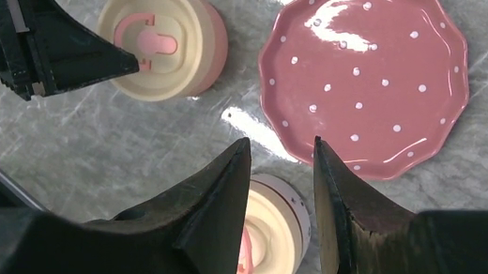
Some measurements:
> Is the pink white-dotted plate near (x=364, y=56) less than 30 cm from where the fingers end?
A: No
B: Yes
B
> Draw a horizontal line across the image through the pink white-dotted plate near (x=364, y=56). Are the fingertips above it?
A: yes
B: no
B
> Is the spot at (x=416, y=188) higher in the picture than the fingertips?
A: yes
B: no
B
